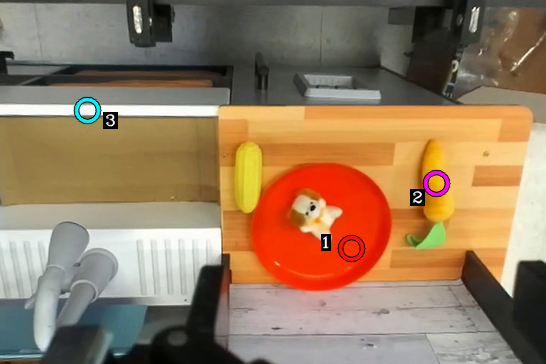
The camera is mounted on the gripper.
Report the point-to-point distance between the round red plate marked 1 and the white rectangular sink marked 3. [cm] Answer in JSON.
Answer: {"answer_cm": 37}
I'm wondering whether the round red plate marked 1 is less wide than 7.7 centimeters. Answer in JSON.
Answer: {"answer": false}
